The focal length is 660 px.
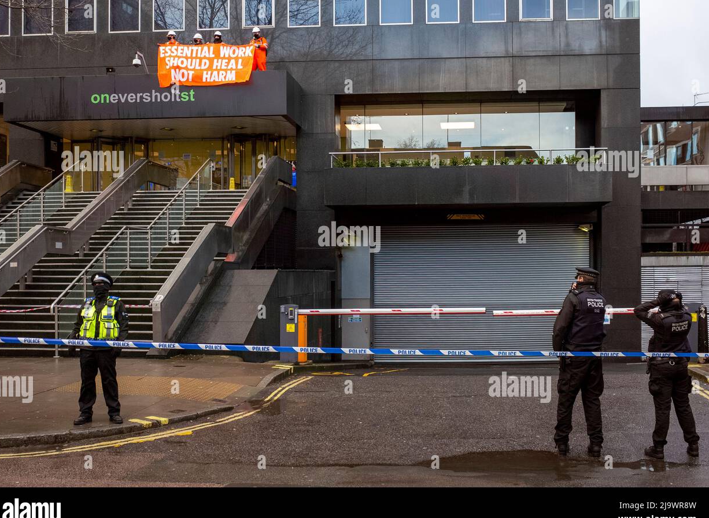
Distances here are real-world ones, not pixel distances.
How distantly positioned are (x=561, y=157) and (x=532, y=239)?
319 centimetres

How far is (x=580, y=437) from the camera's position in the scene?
7927 mm

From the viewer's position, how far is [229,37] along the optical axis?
76.7 feet

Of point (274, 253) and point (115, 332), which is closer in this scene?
point (115, 332)

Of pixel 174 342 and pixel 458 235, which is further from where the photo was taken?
pixel 458 235

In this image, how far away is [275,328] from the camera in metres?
15.9

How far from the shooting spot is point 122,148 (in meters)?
25.9

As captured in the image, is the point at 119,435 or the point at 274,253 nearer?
the point at 119,435

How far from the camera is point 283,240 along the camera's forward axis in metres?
22.5

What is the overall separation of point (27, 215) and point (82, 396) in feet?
43.2

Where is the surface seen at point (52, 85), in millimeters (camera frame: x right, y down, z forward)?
(-10010, -5736, 21686)

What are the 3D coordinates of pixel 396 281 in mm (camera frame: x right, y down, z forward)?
(1488, 812, 23304)

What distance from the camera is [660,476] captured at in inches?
252

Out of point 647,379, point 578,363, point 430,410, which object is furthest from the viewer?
point 647,379

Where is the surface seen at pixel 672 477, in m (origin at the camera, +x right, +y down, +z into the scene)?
(3.09, 2.12, 6.38)

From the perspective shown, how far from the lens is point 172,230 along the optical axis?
18.1 meters

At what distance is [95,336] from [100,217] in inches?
473

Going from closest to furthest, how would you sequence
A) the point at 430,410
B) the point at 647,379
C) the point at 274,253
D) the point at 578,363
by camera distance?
the point at 578,363, the point at 430,410, the point at 647,379, the point at 274,253

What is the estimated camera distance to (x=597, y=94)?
2275cm

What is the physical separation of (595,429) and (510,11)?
18942 mm

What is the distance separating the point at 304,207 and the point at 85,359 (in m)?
15.2

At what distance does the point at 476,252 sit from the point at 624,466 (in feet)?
54.6

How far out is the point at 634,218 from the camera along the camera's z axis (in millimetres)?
22025
